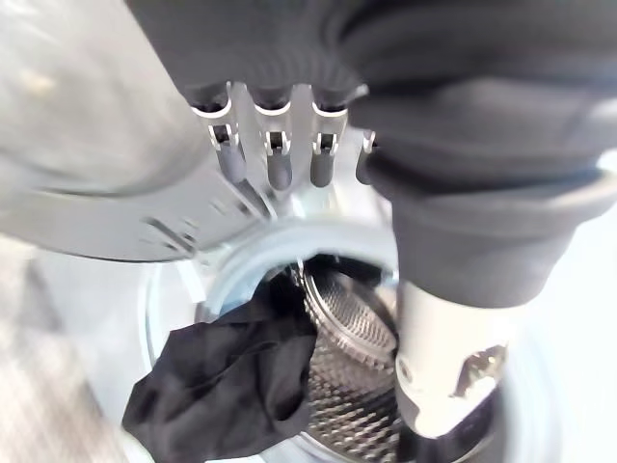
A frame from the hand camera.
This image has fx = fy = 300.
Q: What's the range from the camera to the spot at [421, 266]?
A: Approximately 3.0 inches.
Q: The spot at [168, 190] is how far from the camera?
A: Approximately 8.5 inches.
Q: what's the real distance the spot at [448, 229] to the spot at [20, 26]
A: Approximately 10.0 inches.
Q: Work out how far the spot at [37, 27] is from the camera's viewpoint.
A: Approximately 6.6 inches.
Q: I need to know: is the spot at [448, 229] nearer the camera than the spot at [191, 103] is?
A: Yes.
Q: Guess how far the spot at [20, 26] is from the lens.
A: Approximately 6.5 inches.
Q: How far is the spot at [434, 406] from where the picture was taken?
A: Approximately 4.4 inches.
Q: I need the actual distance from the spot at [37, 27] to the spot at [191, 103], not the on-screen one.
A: Approximately 5.9 inches.
